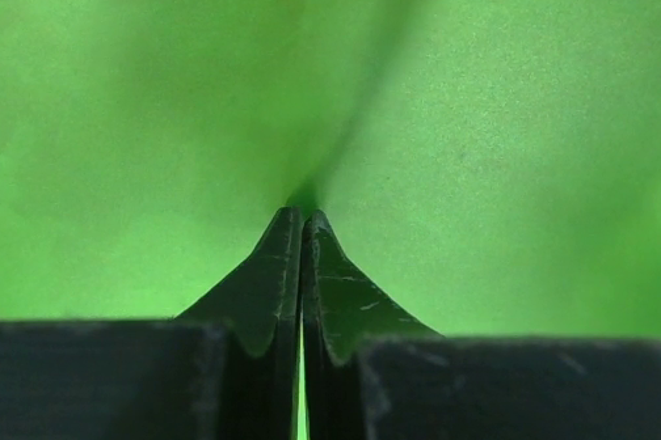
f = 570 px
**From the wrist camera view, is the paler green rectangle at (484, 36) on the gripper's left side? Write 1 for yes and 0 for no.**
0

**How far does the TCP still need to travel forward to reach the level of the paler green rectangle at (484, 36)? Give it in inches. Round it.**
About 1 in along the axis.

